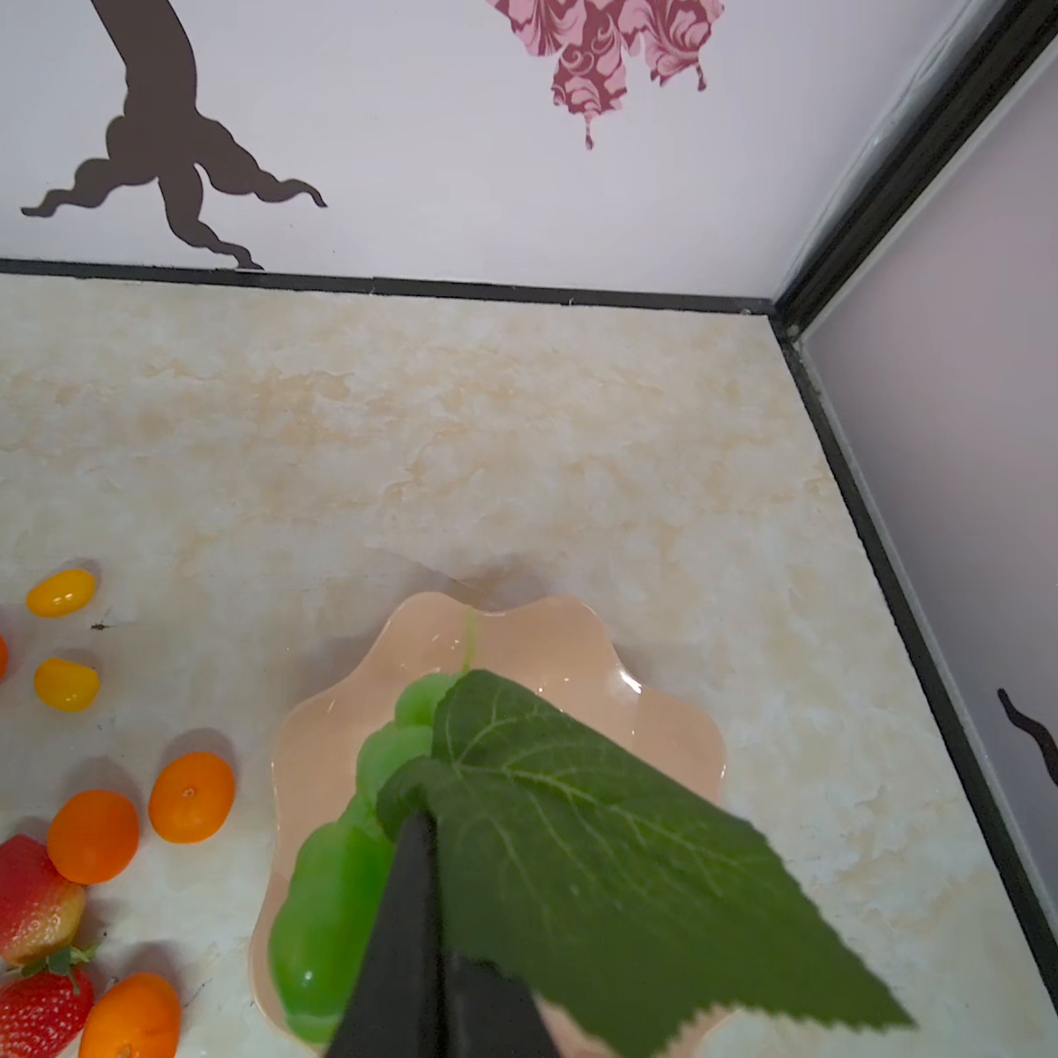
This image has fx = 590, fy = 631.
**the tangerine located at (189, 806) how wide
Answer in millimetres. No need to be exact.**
43 millimetres

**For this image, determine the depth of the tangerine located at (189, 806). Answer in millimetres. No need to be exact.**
319 millimetres

